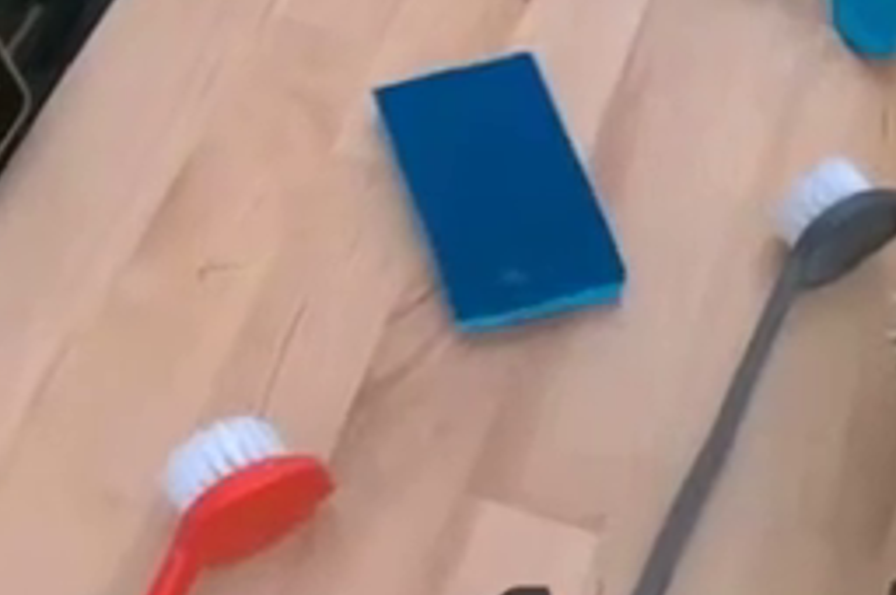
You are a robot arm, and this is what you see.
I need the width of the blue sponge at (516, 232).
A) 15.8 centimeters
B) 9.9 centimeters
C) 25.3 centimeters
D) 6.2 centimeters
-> D
